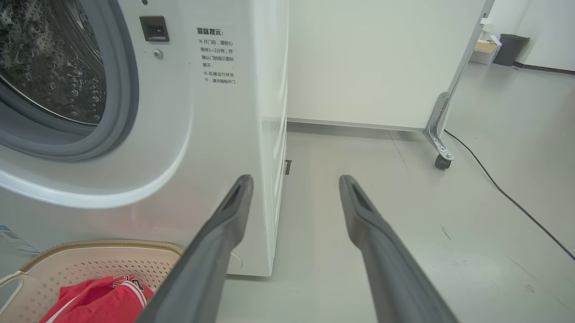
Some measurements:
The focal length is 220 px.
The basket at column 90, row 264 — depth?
14.5 inches
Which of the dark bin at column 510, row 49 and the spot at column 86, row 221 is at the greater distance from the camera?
the dark bin at column 510, row 49
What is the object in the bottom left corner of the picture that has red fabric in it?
It is a beige basket with small holes in its side.
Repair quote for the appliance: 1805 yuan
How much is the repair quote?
1805 yuan
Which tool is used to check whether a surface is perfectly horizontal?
A spirit level
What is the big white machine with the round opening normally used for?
It is normally used for washing clothes.
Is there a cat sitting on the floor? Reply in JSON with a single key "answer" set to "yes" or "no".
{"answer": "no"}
